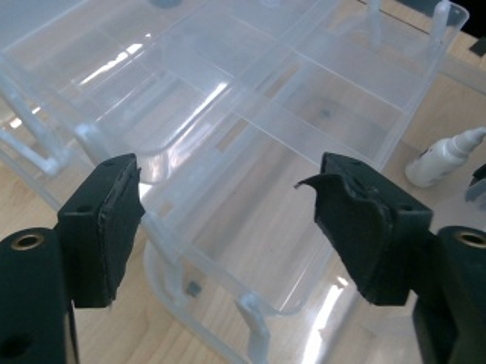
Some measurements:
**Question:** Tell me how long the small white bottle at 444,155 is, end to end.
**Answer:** 84 mm

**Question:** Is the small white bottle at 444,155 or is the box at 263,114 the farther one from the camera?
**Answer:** the box

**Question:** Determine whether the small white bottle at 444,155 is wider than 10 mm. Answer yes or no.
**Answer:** yes

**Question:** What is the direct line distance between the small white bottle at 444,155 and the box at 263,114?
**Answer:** 179 mm

